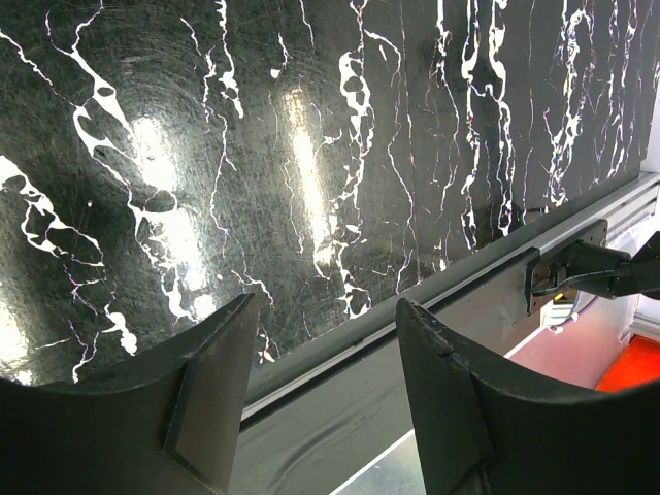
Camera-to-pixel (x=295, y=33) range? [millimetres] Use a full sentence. The camera sees pixel (x=295, y=33) at a depth of 250 millimetres.
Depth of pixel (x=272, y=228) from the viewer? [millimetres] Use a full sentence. From the lens, pixel (x=272, y=228) is about 274 millimetres away.
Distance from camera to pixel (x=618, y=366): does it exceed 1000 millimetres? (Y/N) N
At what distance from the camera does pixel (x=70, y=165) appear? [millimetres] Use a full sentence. Relative to the camera, pixel (x=70, y=165) sits at a depth of 199 millimetres.
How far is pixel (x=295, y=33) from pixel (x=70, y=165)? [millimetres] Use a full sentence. The direct distance between pixel (x=295, y=33) and pixel (x=70, y=165) works out to 152 millimetres.
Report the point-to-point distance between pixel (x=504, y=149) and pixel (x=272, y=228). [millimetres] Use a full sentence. The straight-line distance between pixel (x=504, y=149) and pixel (x=272, y=228) is 268 millimetres.
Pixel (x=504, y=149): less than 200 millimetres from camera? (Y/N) N
